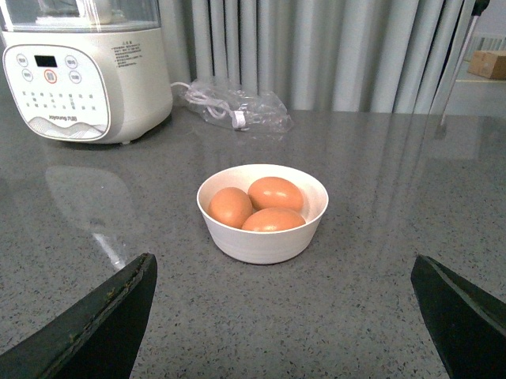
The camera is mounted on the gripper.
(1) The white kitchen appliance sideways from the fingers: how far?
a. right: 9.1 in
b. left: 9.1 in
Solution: b.
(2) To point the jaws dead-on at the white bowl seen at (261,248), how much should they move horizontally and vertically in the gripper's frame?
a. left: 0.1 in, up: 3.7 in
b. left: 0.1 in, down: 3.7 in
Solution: b.
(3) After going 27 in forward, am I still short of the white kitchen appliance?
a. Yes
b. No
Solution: b.
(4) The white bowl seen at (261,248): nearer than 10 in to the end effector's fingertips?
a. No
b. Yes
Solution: b.
